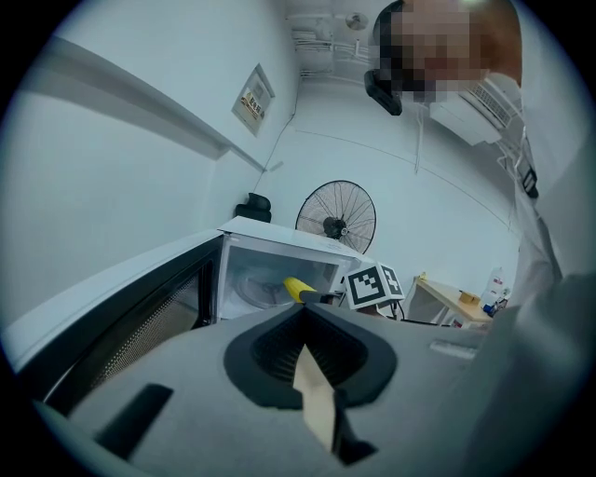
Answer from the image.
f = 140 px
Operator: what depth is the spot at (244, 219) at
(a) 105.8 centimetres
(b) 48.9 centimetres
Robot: b
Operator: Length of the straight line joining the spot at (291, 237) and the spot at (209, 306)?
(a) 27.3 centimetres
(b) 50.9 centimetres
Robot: a
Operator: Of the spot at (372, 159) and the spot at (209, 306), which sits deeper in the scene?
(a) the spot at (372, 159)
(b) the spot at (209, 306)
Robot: a
